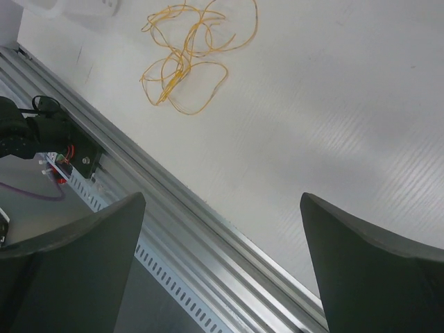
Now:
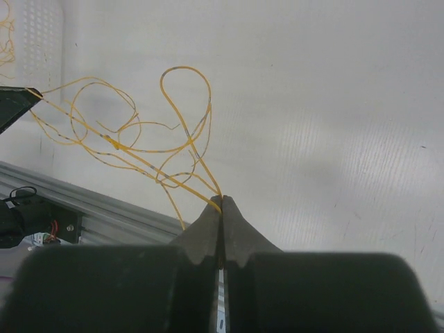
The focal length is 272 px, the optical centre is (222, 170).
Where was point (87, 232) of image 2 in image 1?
[101, 171]
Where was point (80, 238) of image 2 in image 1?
[93, 174]
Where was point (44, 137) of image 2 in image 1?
[85, 45]
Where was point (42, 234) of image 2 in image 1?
[56, 154]
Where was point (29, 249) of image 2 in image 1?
[40, 161]
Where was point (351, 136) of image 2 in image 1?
out of view
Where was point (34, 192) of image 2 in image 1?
[58, 106]
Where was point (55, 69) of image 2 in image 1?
out of view
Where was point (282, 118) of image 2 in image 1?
[389, 141]
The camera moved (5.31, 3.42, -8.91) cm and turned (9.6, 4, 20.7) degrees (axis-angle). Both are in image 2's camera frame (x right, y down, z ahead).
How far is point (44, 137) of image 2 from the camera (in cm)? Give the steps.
Match in image 1: (85, 45)
Lens distortion: small
Corrected for the turn = (85, 45) rotated by (-9.6, -4, -20.7) degrees = (40, 150)
Parallax in y = 150 - 137 = 13 px
Pixels from centre = 150 - 170 = -20 px
Depth = (focal length · move down - pixels from centre · move ahead) / parallax = (272 · 3.42 - (-20) · (-8.91)) / 13 = (930.24 - 178.2) / 13 = 752.04 / 13 = 57.8 cm
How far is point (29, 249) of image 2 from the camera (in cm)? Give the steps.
Match in image 1: (40, 161)
Lens distortion: small
Corrected for the turn = (40, 161) rotated by (-9.6, -4, -20.7) degrees = (23, 281)
Parallax in y = 281 - 249 = 32 px
Pixels from centre = 281 - 170 = 111 px
Depth = (focal length · move down - pixels from centre · move ahead) / parallax = (272 · 3.42 - 111 · (-8.91)) / 32 = (930.24 - (-989.01)) / 32 = 1919.25 / 32 = 60.0 cm
